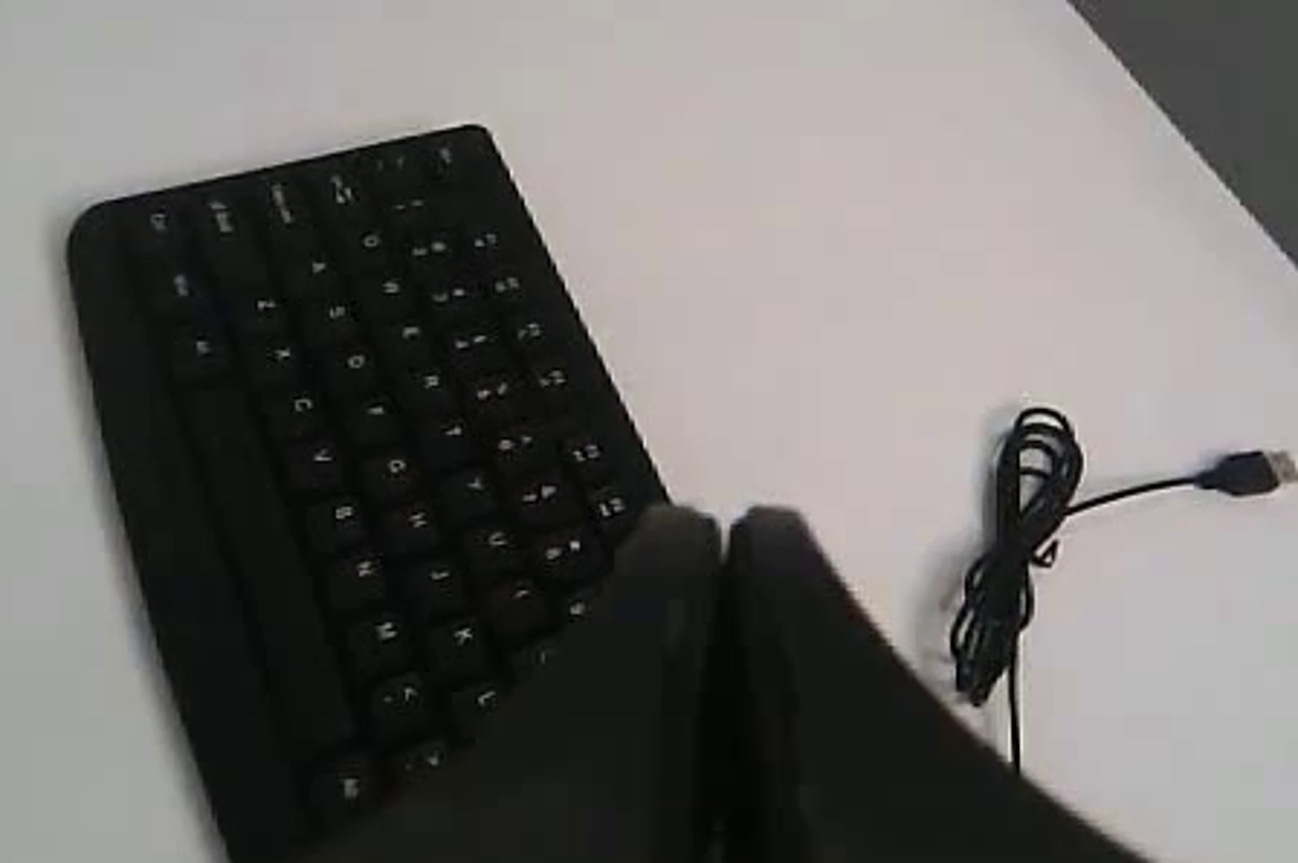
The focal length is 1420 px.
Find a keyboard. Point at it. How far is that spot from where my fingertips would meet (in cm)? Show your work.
Where the fingertips would meet: at (724, 687), depth ≈ 12.0 cm
Keyboard: at (380, 473), depth ≈ 41.7 cm
Ahead = object depth − fingertip depth = 41.7 − 12.0 = 29.7 cm
Right of the fingertips ≈ -9.6 cm
Down from the fingertips ≈ 2.1 cm
Distance = √(ahead² + right² + down²) = √(29.7² + (-9.6)² + 2.1²) = 31.3 cm
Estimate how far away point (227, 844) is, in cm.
35.7
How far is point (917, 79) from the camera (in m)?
0.588
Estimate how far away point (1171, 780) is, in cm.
43.5
